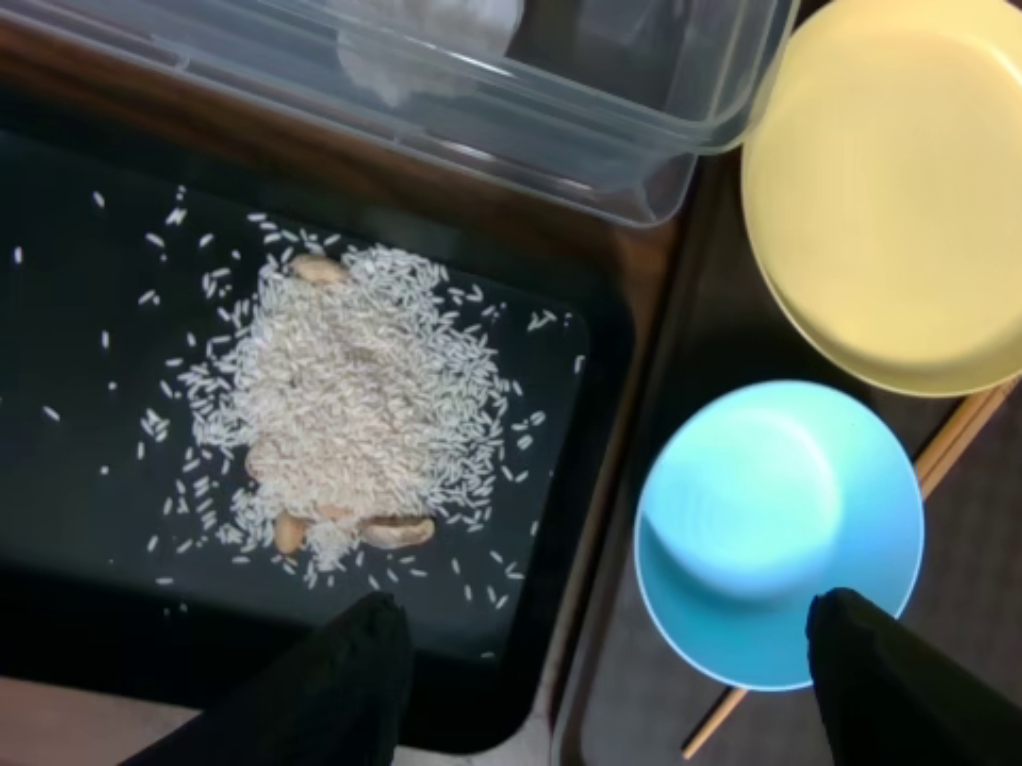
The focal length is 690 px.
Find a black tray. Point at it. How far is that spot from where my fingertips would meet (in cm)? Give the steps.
Where the fingertips would meet: at (596, 628), depth ≈ 9.5 cm
Black tray: at (47, 607), depth ≈ 26.1 cm
Forward = object depth - fingertip depth = 26.1 - 9.5 = 16.6 cm
Right of the fingertips ≈ -21.1 cm
Down from the fingertips ≈ 5.2 cm
Straight-line distance = √(forward² + right² + down²) = √(16.6² + (-21.1)² + 5.2²) = 27.3 cm
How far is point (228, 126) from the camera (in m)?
0.269
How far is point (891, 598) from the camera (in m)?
0.290
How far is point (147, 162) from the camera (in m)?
0.262
